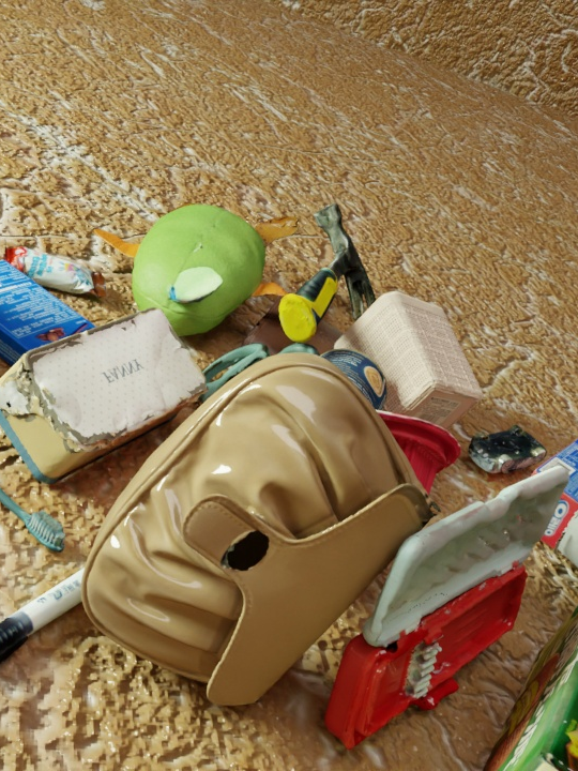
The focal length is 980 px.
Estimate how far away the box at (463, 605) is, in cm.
63.1
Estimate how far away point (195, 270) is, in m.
0.932
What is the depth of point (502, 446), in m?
0.932
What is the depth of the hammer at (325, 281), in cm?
98.4
